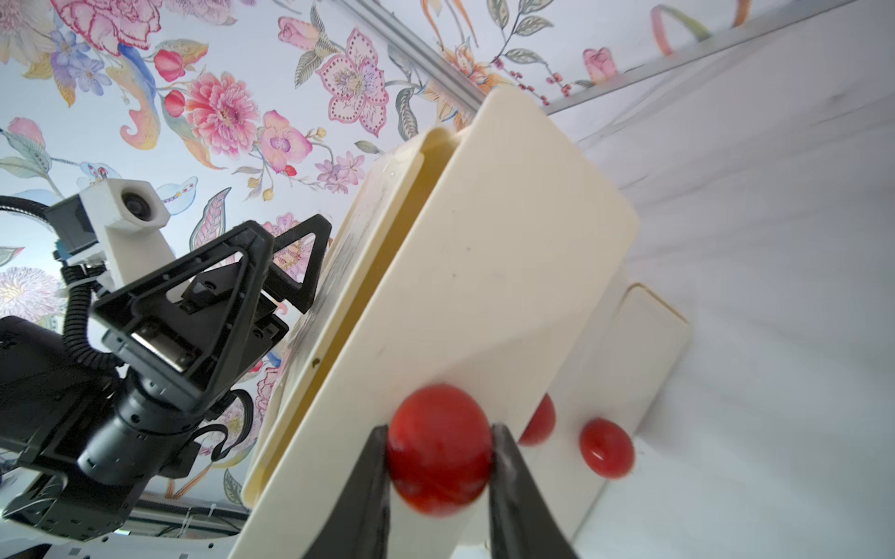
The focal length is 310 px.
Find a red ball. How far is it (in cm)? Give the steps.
Location: (439, 445)
Edge pixels: (386, 450), (492, 450)
Apparent size = 492 - 386 = 106 px
Actual size ≈ 2.7 cm
Depth = focal length × actual size / apparent size = 310 × 2.7 / 106 = 7.9 cm
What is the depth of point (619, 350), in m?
0.189
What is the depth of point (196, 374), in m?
0.145
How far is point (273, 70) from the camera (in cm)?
57.5
